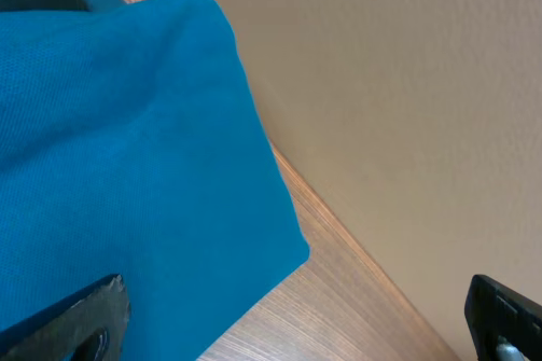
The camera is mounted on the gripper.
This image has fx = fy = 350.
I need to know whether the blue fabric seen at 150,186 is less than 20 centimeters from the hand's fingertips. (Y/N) Y
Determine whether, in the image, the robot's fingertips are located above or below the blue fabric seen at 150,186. below
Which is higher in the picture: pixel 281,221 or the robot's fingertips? pixel 281,221
